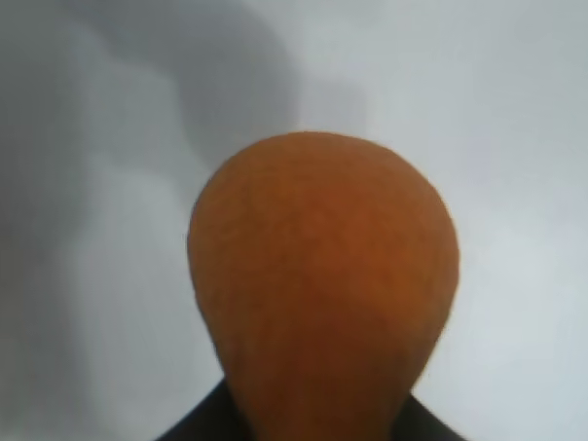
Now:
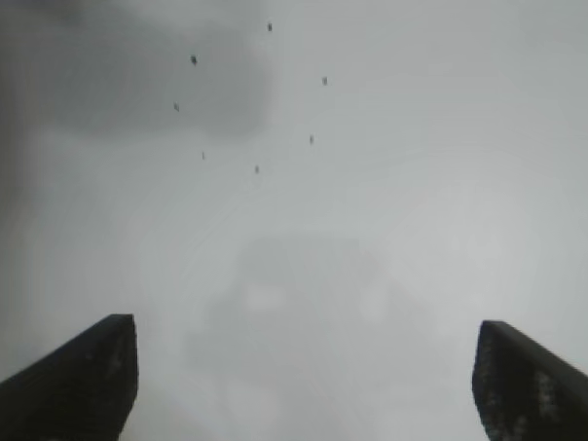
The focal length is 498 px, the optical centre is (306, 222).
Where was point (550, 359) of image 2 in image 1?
on the gripper
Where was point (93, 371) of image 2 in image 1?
on the gripper
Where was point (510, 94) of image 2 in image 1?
out of view
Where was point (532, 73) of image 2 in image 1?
out of view
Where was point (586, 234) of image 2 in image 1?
out of view
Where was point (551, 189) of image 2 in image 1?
out of view
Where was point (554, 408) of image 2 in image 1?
on the gripper
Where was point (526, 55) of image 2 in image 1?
out of view
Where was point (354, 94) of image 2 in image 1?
out of view
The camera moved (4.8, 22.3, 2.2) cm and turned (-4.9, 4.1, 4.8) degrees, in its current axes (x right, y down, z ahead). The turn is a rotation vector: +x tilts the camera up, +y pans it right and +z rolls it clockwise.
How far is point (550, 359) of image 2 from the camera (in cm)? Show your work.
Same point in image 1: it moves with the camera, so can't triangulate
Depth by eye ≈ 9.9 cm
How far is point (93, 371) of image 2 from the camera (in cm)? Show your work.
Same point in image 1: it moves with the camera, so can't triangulate
Depth by eye ≈ 10.0 cm
